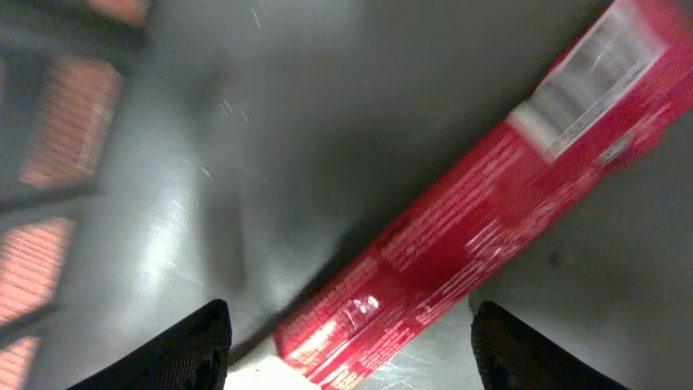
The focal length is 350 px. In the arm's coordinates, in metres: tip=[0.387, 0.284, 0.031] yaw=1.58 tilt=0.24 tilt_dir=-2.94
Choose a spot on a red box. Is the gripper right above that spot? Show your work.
Red box: pixel (466, 217)
Where the gripper would land: (345, 318)
Offset right in the image ≈ 0.030 m
Offset up in the image ≈ 0.030 m
Image right, in the arm's axes = (cos(yaw), sin(yaw)) = (cos(1.58), sin(1.58)) = (-0.009, 1.000)
Image up, in the arm's axes = (-sin(yaw), cos(yaw)) = (-1.000, -0.009)
Move = offset right · image right + offset up · image up = 0.030 · (-0.009, 1.000) + 0.030 · (-1.000, -0.009) = (-0.030, 0.030) m
Goal = tip + move = (0.387, 0.284) + (-0.030, 0.030) = (0.357, 0.314) m
Length of the move = √((-0.030)² + 0.030²) = 0.042 m
Lined up (within 0.02 m)? 0.042 ≥ 0.02, so no
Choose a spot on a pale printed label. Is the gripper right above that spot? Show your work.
Pale printed label: pixel (591, 66)
Where the gripper would land: (345, 318)
Offset right in the image ≈ 0.057 m
Offset up in the image ≈ 0.065 m
Image right, in the arm's axes = (cos(yaw), sin(yaw)) = (cos(1.58), sin(1.58)) = (-0.009, 1.000)
Image up, in the arm's axes = (-sin(yaw), cos(yaw)) = (-1.000, -0.009)
Move = offset right · image right + offset up · image up = 0.057 · (-0.009, 1.000) + 0.065 · (-1.000, -0.009) = (-0.066, 0.056) m
Goal = tip + move = (0.387, 0.284) + (-0.066, 0.056) = (0.321, 0.340) m
Length of the move = √((-0.066)² + 0.056²) = 0.087 m
Lined up (within 0.02 m)? 0.087 ≥ 0.02, so no
